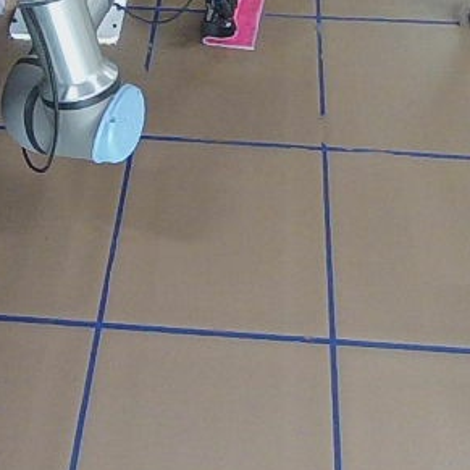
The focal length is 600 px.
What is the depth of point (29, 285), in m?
1.07
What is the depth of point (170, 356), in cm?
99.8
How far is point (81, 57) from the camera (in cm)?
78.7
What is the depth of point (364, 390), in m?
0.96
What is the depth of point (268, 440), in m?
0.92
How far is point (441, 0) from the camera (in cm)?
151.2
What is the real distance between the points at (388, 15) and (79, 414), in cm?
113.7
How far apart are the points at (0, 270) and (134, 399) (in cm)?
34.4
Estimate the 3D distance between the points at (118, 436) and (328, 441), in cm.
32.5
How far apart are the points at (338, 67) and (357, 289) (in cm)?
54.6
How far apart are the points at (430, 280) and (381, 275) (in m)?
0.09
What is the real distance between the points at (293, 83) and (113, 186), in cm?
47.0
